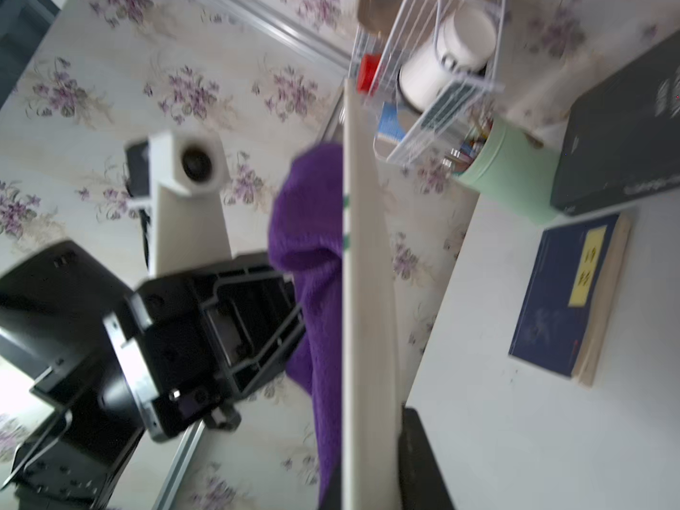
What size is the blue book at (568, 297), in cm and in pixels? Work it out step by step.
Real span ≈ 18.3 cm
Edge pixels: (550, 370), (588, 220)
Span in pixels = sqrt((588 - 550)^2 + (370 - 220)^2) = 155 px
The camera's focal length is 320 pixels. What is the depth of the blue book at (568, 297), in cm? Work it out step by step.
Distance from the camera = focal length * real span / span in pixels = 320 * 18.3 / 155 = 37.8 cm
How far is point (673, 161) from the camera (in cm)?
31.3
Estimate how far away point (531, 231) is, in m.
0.538
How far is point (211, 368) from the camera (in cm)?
16.1
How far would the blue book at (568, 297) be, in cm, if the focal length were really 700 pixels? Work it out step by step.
Distance from the camera = focal length * real span / span in pixels = 700 * 18.3 / 155 = 82.6 cm
